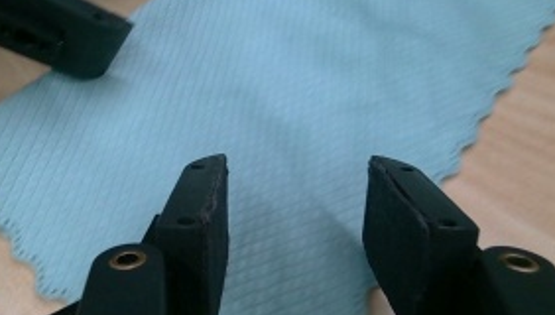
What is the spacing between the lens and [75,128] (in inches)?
5.26

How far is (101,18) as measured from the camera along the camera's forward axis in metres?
0.127

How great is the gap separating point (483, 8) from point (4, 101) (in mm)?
175

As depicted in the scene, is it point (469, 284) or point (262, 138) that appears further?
point (262, 138)

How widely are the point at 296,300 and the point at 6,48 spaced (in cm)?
10.8

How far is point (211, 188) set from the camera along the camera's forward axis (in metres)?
0.082

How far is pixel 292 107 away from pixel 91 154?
0.064 metres

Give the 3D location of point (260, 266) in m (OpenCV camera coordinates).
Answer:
(-0.004, 0.028, 0.110)

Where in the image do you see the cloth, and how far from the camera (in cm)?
(290, 67), 14.7 cm

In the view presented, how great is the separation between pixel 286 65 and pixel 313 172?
0.043 metres

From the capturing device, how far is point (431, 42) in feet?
0.520

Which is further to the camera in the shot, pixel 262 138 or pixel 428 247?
pixel 262 138

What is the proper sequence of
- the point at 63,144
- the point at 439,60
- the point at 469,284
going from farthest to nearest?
1. the point at 439,60
2. the point at 63,144
3. the point at 469,284

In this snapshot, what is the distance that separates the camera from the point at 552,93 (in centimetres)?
14.6

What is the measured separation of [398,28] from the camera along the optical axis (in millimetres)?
162

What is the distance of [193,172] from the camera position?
0.090m

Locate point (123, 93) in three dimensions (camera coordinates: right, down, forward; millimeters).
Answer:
(-52, -21, 142)

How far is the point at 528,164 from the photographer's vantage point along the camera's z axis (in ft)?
0.425
